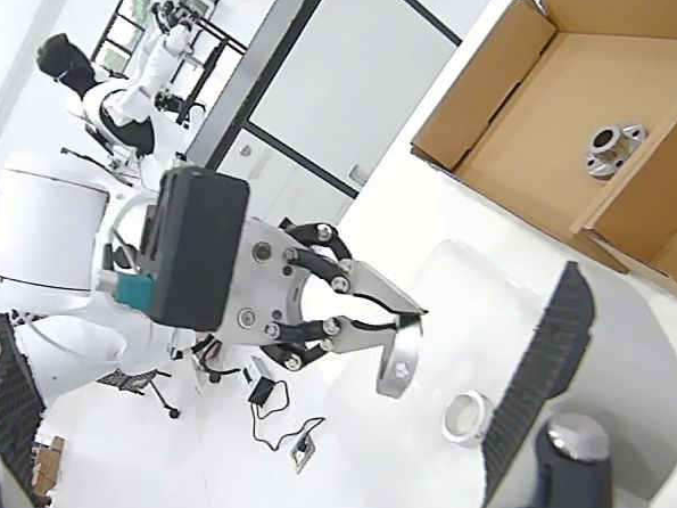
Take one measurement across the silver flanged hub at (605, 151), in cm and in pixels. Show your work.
True size ~ 5.3 cm
Endpoints: (589, 172), (630, 123)
Size in pixels = sqrt((630 - 589)**2 + (172 - 123)**2) = 64 px
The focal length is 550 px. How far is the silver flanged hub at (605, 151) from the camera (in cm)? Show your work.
Distance from the camera = focal length * true size / size in pixels = 550 * 5.3 / 64 = 45.5 cm
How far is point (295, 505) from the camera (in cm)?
186.9
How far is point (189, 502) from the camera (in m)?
2.645
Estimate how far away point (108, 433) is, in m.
4.162
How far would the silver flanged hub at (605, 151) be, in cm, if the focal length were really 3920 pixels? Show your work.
Distance from the camera = focal length * true size / size in pixels = 3920 * 5.3 / 64 = 324.6 cm
